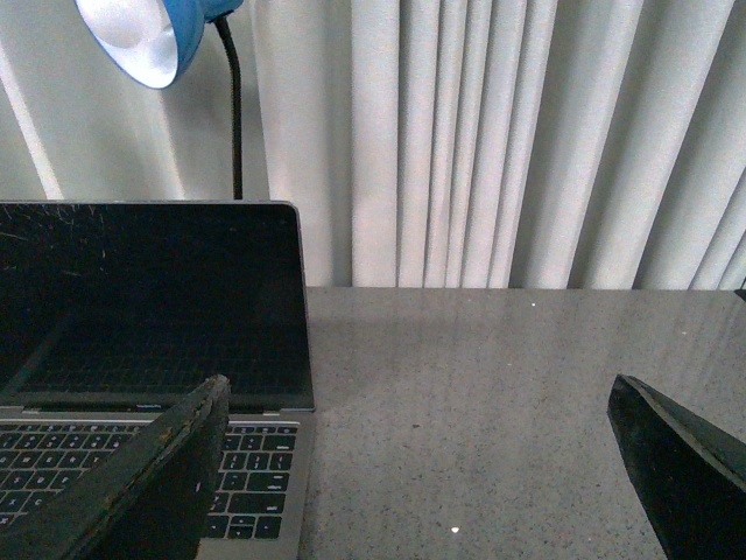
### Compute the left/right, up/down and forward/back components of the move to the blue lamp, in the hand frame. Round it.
The move is 18 cm to the left, 6 cm up and 32 cm forward.

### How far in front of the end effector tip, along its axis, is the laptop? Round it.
23 cm in the pointing direction.

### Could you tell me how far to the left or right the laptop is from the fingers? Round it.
That's 20 cm to the left.

